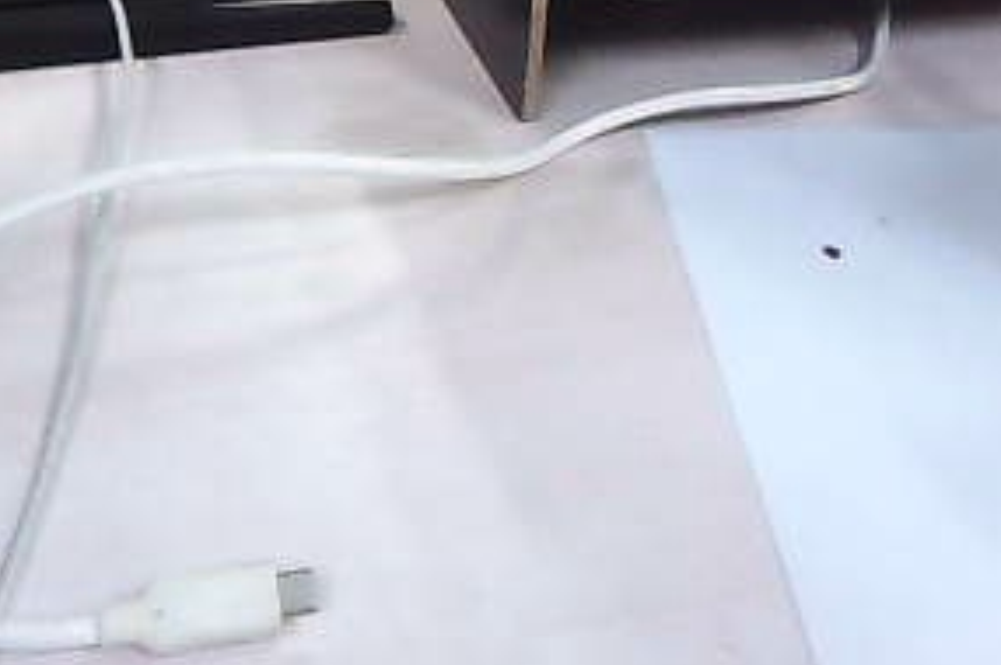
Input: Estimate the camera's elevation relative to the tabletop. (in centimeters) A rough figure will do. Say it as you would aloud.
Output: twenty-three centimetres
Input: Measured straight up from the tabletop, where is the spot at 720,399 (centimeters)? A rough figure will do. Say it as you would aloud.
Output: zero centimetres
